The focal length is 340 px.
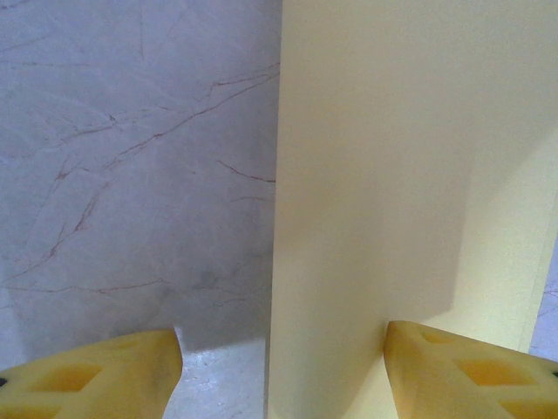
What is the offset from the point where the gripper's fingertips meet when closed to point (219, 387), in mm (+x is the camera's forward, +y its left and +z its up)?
(5, 17, -16)

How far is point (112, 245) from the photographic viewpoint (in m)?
0.082

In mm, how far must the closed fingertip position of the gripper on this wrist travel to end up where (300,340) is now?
8

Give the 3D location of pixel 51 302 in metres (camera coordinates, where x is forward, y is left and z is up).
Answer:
(0.083, 0.054, -0.022)

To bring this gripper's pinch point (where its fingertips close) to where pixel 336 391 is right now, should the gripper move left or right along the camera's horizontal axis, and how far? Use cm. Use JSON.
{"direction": "right", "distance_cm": 1.8}

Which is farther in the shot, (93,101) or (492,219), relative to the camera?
(492,219)

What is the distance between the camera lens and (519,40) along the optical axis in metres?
0.087

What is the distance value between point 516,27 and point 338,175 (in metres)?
0.059

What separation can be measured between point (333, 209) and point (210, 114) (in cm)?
3.8

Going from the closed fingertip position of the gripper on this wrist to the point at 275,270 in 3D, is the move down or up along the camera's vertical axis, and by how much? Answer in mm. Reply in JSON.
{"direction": "up", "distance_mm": 20}

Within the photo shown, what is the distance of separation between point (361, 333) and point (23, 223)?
0.092m

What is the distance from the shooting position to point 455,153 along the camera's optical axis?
3.61 inches

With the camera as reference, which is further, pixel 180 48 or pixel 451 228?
pixel 451 228

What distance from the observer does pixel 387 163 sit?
8.8 cm

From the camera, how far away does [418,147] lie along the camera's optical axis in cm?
8.9

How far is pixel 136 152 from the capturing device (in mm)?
77

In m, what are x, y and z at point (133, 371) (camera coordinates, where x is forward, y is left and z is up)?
(0.071, 0.029, -0.034)

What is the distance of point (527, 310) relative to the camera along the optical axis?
0.367 feet

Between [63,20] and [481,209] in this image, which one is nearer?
[63,20]

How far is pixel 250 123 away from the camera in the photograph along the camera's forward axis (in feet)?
0.263

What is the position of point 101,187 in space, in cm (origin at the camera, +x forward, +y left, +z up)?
(7.8, 3.9, 0.5)

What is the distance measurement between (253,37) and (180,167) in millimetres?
33

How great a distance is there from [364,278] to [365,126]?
41mm

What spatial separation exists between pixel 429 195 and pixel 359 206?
21 mm

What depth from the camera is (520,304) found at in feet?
0.362
